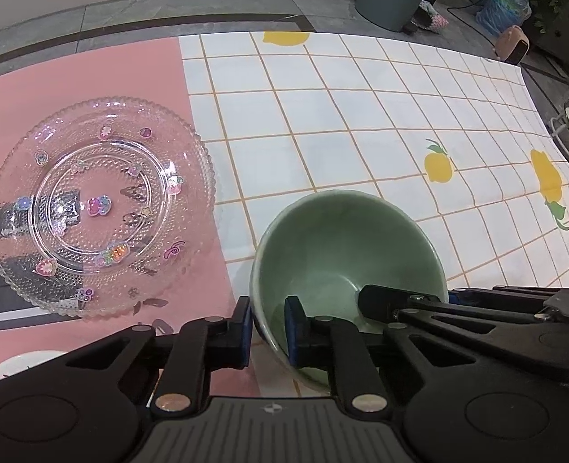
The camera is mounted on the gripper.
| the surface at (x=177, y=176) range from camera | 207 millimetres. |
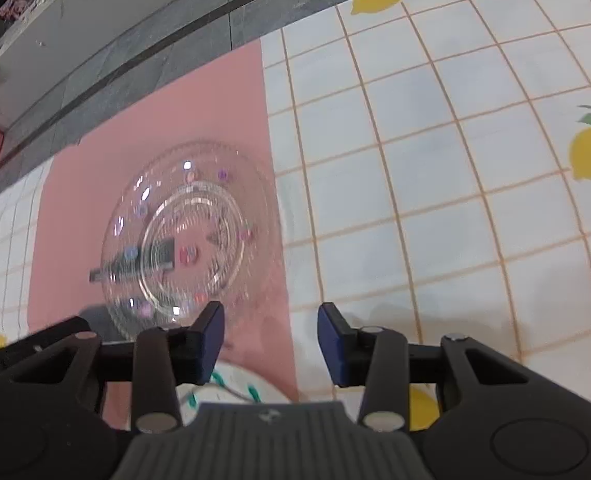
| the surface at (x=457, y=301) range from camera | 187 millimetres. |
